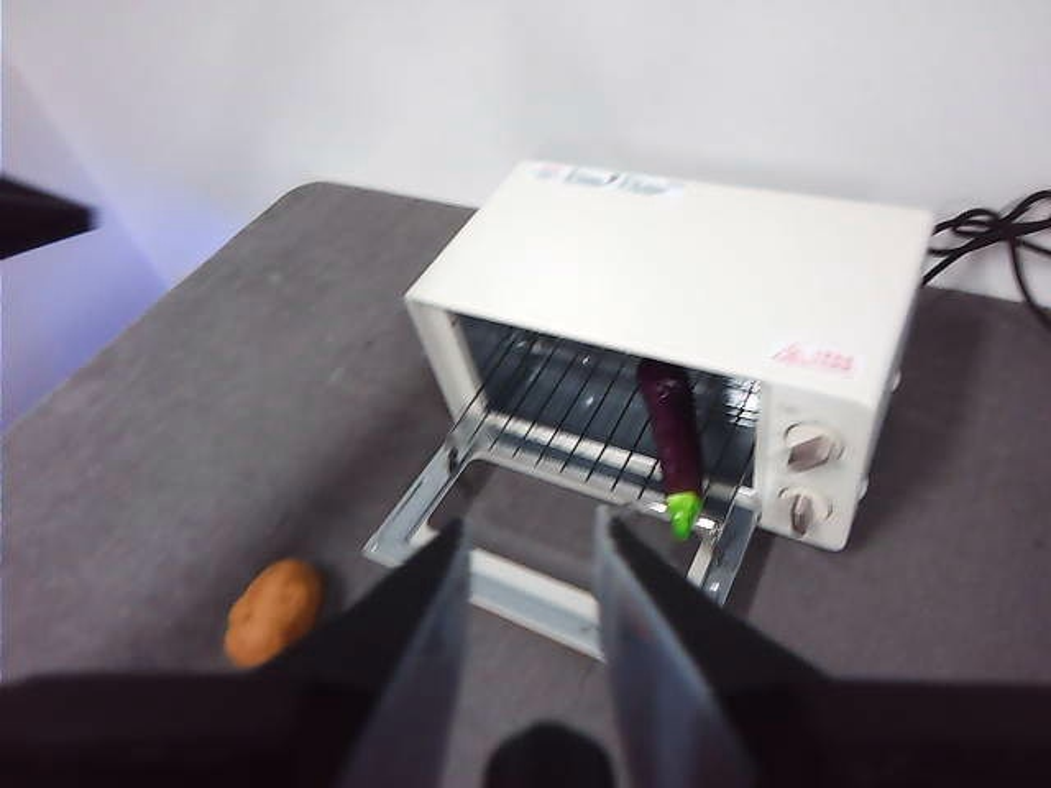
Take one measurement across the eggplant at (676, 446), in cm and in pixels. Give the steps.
True span ≈ 3.2 cm
Edges: (657, 451), (698, 441)
Apparent span = sqrt((698 - 657)^2 + (451 - 441)^2) = 42 px
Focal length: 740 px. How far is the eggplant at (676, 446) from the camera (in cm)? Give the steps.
Depth = focal length * true span / apparent span = 740 * 3.2 / 42 = 56.4 cm
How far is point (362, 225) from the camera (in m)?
1.048
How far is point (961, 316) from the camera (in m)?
0.760
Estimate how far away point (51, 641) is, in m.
0.666
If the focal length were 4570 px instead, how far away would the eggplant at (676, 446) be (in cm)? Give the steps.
Depth = focal length * true span / apparent span = 4570 * 3.2 / 42 = 348.2 cm
